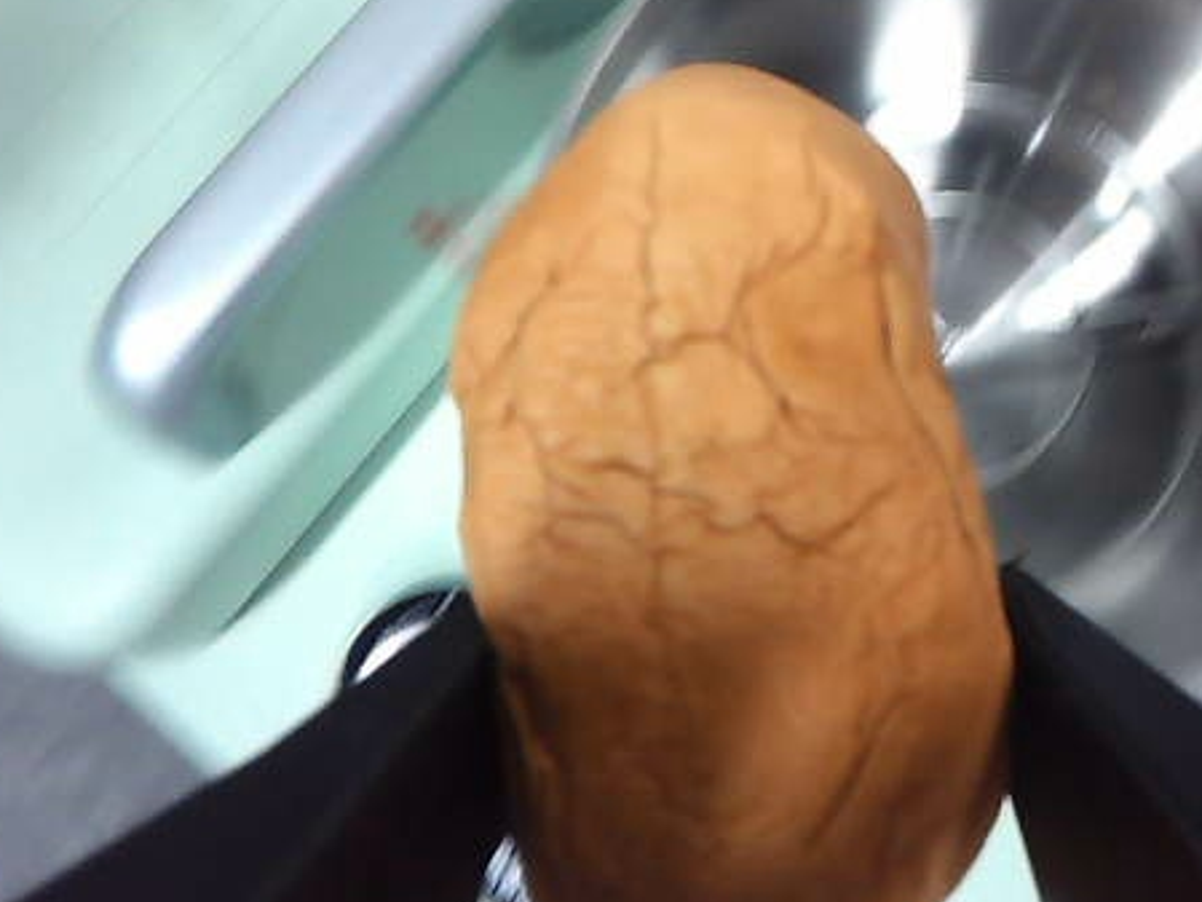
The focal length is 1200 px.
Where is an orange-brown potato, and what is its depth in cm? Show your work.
Location: (734, 576)
Opposite edges: (472, 572), (972, 479)
Span in pixels = sqrt((972 - 472)^2 + (572 - 479)^2) = 509 px
Physical span: about 4.4 cm
Distance from the camera = focal length * physical span / span in pixels = 1200 * 4.4 / 509 = 10.4 cm
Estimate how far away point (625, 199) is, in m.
0.109
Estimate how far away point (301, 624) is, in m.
0.274
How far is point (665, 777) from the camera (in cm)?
9.6
